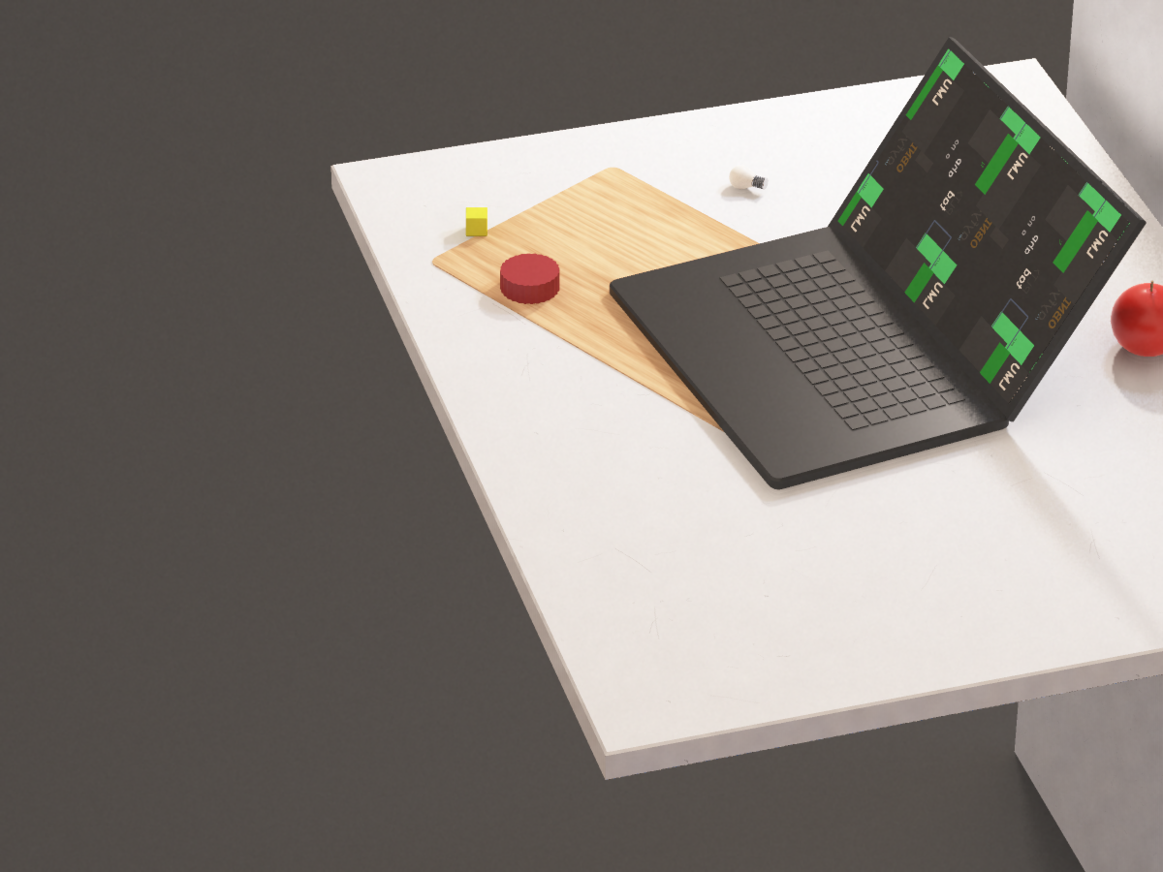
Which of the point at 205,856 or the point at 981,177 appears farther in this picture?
the point at 205,856

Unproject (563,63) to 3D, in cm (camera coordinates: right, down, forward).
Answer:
(-2.6, -53.1, 597.1)

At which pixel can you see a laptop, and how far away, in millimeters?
[897, 291], 3799 millimeters

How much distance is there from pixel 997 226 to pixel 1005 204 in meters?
0.020

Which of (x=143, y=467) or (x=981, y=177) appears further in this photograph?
(x=143, y=467)

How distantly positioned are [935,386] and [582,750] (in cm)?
115.9

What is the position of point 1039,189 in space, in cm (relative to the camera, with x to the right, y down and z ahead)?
(40.3, -21.7, 369.0)

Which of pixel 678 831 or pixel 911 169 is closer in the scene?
pixel 911 169

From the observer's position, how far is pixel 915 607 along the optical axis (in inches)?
135.72

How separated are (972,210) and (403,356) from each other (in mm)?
1721

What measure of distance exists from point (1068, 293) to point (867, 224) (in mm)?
286

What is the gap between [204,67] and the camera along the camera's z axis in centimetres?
596.1

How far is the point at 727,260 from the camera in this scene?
12.630ft

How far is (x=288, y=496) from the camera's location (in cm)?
512.0

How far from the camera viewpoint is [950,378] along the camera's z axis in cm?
369.4

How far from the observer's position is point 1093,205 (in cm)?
363.1

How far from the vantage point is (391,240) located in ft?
12.798

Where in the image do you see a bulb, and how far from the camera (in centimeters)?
(746, 178), 396.0 centimeters

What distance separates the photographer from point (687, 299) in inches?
149.44
